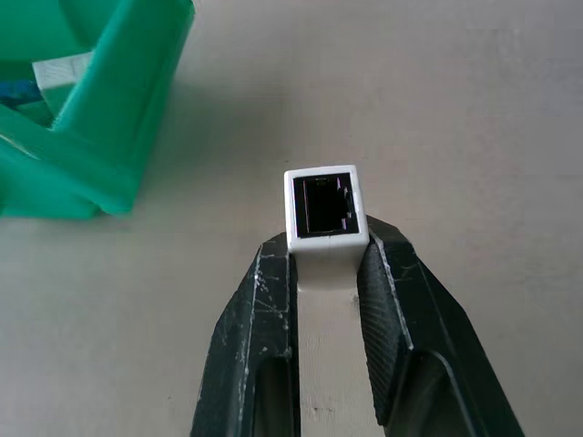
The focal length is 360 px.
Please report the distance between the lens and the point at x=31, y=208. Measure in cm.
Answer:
14 cm
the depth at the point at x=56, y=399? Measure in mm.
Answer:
108 mm
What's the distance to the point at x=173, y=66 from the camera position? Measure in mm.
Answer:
164 mm
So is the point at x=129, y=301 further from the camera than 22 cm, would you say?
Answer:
nope
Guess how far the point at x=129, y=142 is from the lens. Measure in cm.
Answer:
13 cm
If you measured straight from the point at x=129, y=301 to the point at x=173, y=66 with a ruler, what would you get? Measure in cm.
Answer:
11 cm
